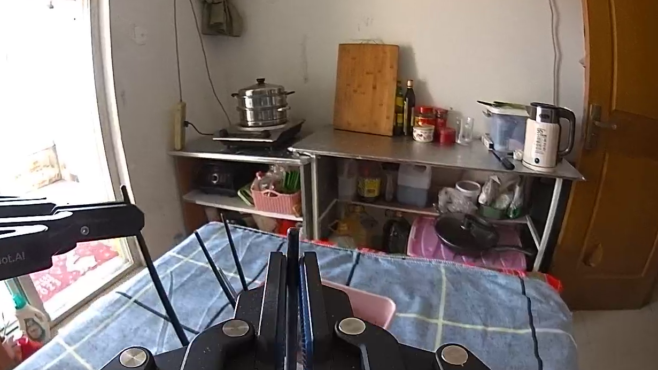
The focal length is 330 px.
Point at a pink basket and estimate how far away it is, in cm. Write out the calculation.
Pixel: (268, 200)
Opposite edges: (253, 201), (301, 203)
Size in pixels = sqrt((301 - 253)^2 + (203 - 201)^2) = 48 px
True size: about 22.2 cm
Depth = focal length * true size / size in pixels = 330 * 22.2 / 48 = 152.6 cm
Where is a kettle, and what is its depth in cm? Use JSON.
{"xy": [541, 155], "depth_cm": 91.9}
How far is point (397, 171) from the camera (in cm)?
150.8
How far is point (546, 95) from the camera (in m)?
1.171
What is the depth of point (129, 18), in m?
1.215
